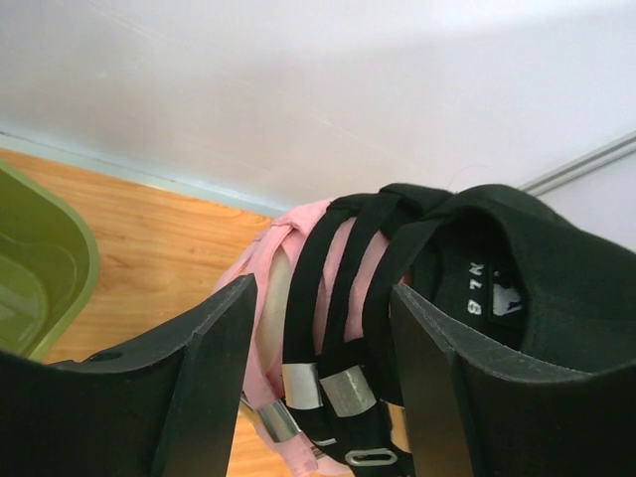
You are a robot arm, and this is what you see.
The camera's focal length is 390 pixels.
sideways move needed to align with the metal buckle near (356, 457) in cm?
right: 1.7

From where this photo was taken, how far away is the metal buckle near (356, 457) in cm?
17.8

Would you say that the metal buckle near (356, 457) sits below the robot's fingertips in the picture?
yes

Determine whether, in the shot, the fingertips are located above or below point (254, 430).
above

